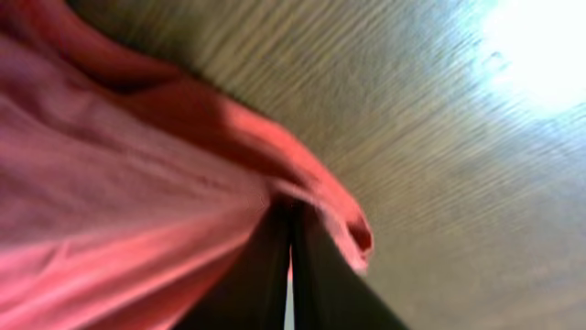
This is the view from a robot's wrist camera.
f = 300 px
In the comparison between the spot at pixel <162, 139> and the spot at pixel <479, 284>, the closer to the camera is the spot at pixel <162, 139>.
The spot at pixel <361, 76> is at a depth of 0.08m.
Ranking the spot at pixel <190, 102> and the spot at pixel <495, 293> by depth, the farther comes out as the spot at pixel <495, 293>.
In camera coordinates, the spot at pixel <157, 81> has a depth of 0.08m.
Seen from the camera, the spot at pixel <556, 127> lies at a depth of 0.09m.
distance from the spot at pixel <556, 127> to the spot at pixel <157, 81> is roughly 0.12m
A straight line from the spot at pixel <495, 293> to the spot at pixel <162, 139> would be 0.17m long.
